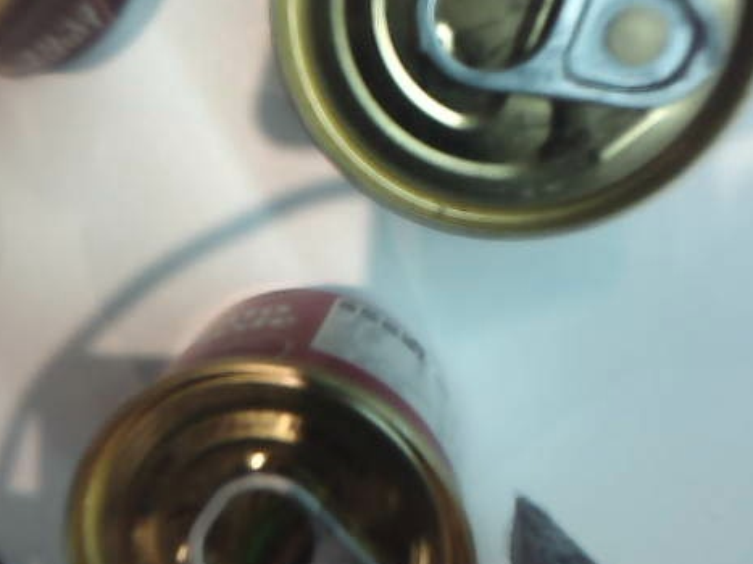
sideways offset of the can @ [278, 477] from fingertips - right: 0.5 cm
